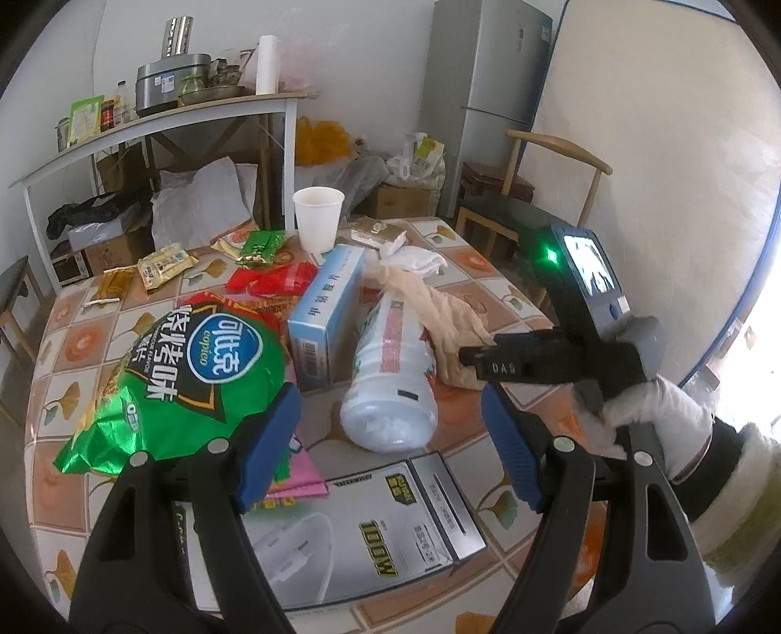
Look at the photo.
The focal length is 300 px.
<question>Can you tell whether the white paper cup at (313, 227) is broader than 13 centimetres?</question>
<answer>No.</answer>
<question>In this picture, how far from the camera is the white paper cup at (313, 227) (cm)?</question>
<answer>Roughly 39.5 centimetres from the viewpoint.</answer>
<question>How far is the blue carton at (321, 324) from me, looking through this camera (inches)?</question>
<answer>8.1 inches.</answer>
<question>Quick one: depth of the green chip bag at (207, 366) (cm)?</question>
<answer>Maybe 16.7 centimetres.</answer>
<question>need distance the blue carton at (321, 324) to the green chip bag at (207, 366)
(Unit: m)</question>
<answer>Estimated: 0.085 metres.</answer>
